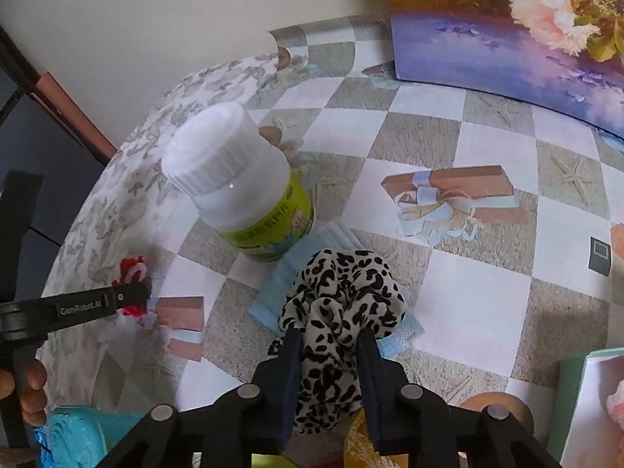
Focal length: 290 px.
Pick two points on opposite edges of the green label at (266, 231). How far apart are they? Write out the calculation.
Real size: about 5.3 cm
Edge pixels: (242, 252), (308, 195)
Apparent size = sqrt((308 - 242)^2 + (252 - 195)^2) = 87 px
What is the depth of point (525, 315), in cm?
13.5
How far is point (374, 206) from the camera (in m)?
0.195
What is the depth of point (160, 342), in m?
0.203
